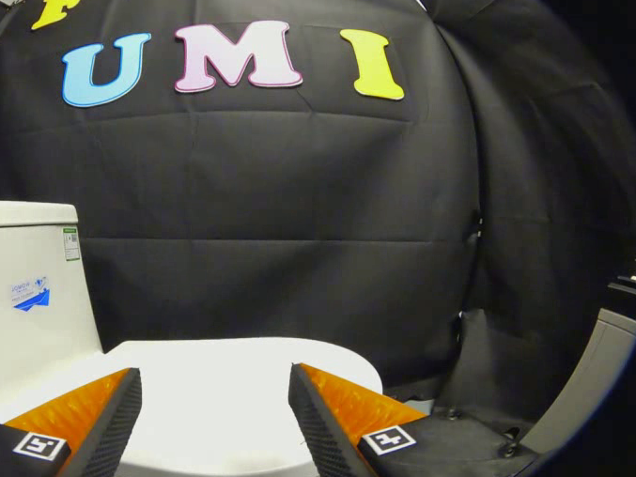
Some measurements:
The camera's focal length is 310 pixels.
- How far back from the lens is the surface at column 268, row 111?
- Approx. 29.3 inches.
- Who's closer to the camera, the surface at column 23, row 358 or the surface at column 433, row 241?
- The surface at column 23, row 358.
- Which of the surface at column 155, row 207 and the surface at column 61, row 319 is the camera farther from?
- The surface at column 155, row 207.
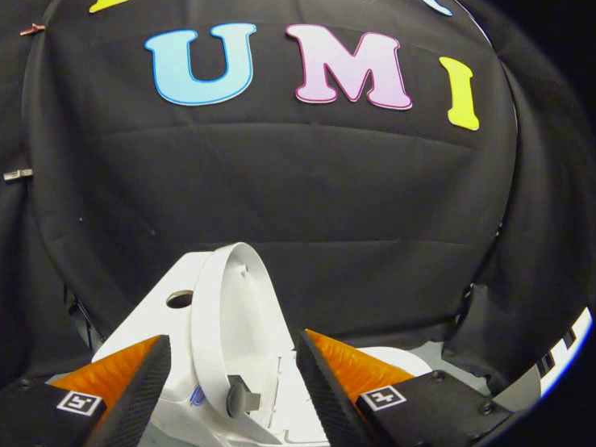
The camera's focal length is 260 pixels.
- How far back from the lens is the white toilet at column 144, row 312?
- Approx. 11.9 inches.
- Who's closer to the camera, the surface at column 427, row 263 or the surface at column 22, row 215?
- The surface at column 22, row 215.
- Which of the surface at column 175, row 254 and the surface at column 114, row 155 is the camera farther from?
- The surface at column 175, row 254.
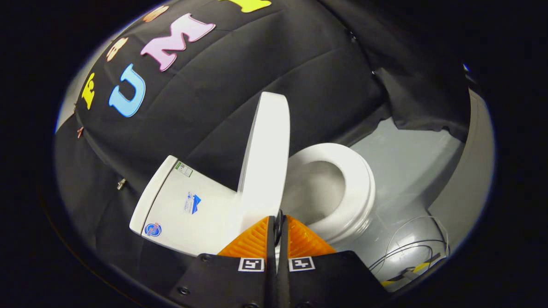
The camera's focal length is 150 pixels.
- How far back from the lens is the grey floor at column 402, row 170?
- Approx. 19.6 inches.
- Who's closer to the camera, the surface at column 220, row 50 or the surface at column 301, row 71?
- The surface at column 220, row 50.
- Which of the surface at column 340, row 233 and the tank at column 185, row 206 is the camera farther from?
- The tank at column 185, row 206.
